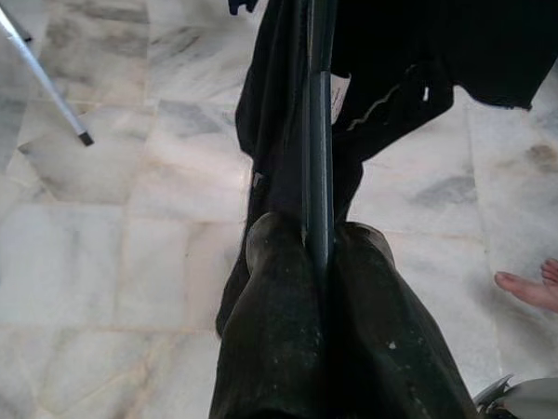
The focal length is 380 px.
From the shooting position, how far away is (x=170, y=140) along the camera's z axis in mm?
968

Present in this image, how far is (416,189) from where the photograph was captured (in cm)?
95.7

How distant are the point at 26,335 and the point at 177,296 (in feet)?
0.971

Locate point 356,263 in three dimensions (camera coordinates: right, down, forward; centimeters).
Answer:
(1.4, 1.0, 6.8)

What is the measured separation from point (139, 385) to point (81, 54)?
0.892 m

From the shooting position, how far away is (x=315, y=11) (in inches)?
3.78

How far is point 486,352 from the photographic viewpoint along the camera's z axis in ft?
2.637

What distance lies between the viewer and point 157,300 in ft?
2.628

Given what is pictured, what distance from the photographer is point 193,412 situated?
28.15 inches

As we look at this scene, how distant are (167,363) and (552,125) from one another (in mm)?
1214

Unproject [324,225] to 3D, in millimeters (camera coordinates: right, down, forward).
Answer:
(9, 3, 77)

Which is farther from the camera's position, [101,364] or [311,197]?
[101,364]

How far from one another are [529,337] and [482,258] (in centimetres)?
19.7

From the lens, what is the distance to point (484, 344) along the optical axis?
0.810m

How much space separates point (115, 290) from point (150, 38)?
73.7 cm

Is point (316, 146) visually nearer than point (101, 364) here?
Yes

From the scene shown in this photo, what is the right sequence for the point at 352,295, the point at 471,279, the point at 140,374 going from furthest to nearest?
1. the point at 471,279
2. the point at 140,374
3. the point at 352,295

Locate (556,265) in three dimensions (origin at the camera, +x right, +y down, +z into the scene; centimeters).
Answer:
(64.9, 13.2, 85.9)

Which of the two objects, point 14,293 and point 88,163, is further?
point 88,163

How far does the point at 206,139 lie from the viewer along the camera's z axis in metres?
0.975

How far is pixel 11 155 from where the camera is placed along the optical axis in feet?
3.015

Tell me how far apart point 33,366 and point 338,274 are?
0.867m

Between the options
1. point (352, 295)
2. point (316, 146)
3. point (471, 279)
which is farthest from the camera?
point (471, 279)
